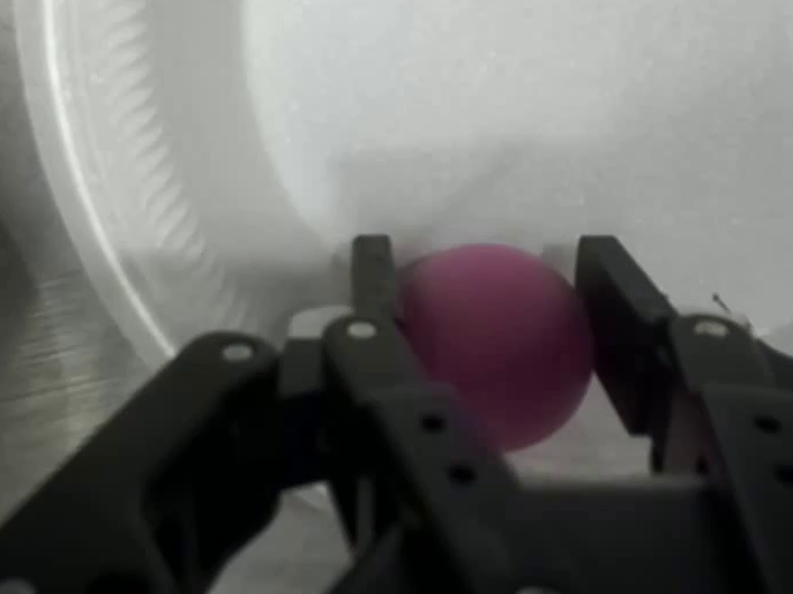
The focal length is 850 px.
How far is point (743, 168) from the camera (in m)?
0.182
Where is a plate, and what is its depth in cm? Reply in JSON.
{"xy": [523, 4], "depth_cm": 16.9}
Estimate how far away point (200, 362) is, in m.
0.117
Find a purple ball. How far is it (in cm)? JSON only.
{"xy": [498, 332], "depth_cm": 14.9}
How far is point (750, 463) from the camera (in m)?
0.090
